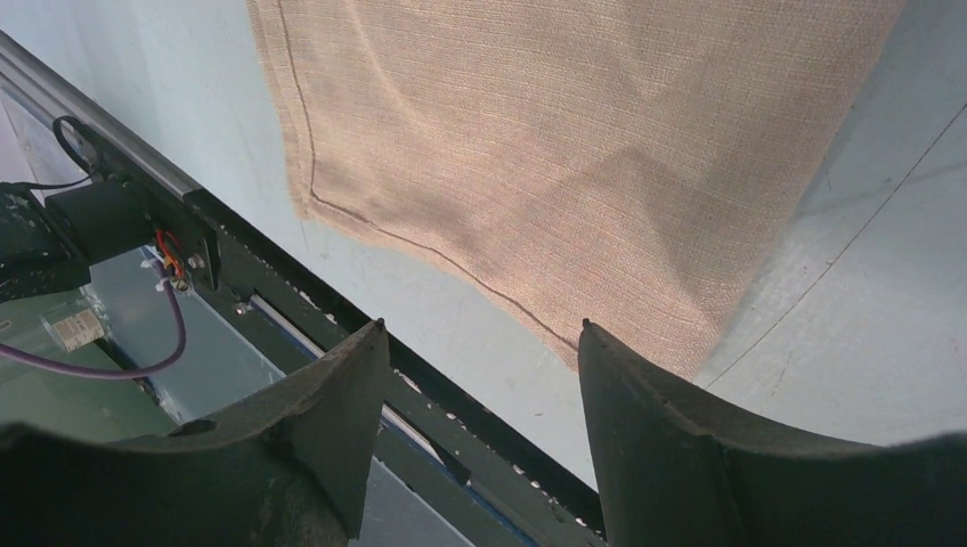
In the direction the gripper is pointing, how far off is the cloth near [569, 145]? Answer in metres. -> 0.070 m.
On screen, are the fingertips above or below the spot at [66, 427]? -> Above.
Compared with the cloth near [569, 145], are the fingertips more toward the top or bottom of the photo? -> Bottom.
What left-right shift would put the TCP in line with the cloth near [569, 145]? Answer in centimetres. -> 3.2 cm right.
